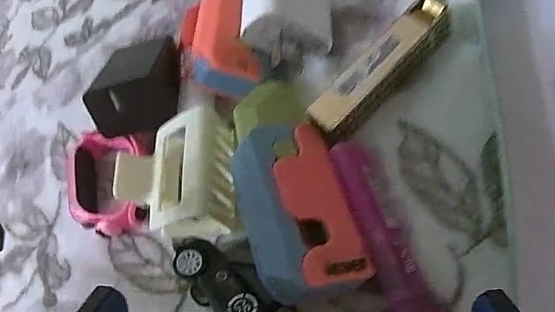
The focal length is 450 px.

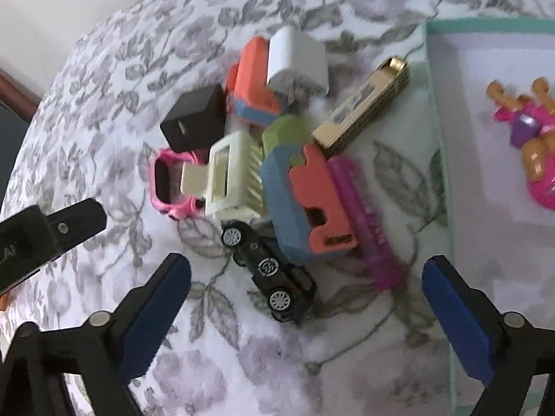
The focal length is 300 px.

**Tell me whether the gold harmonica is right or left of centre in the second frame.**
Right.

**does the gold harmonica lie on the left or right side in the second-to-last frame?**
Right.

